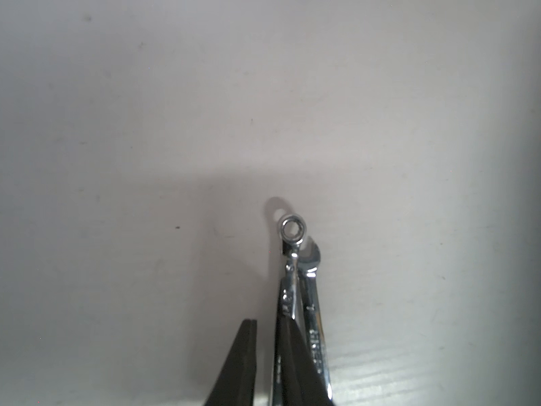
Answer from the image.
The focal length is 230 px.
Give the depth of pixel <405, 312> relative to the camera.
4.2 inches

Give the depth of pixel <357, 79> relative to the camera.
4.5 inches

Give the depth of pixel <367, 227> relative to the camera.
4.3 inches

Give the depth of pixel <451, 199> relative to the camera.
4.4 inches

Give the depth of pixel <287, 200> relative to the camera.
4.2 inches

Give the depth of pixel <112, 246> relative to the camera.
4.0 inches

